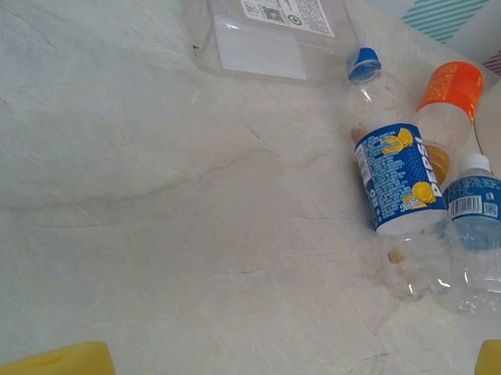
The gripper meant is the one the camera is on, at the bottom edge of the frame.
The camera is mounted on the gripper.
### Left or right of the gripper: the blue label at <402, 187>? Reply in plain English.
Horizontally, the blue label at <402, 187> is offset from the gripper to the right.

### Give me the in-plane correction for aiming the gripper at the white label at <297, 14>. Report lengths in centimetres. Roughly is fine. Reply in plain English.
The horizontal and vertical correction to target the white label at <297, 14> is 1 cm to the right and 10 cm up.

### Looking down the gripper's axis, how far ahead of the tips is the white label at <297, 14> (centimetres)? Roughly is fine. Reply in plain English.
The axial distance from the jaws to the white label at <297, 14> is 27 cm.

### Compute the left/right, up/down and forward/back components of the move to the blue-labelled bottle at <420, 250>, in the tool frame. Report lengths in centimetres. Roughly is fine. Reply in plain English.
The fingertips will meet the blue-labelled bottle at <420, 250> after a gripper-frame move of 12 cm to the right, 9 cm down and 21 cm forward.

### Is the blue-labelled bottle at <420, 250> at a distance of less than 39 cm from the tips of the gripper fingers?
yes

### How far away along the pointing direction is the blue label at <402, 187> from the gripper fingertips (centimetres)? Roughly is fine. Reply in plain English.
Along the gripper's pointing direction, the blue label at <402, 187> lies ahead of the fingertips by 20 cm.

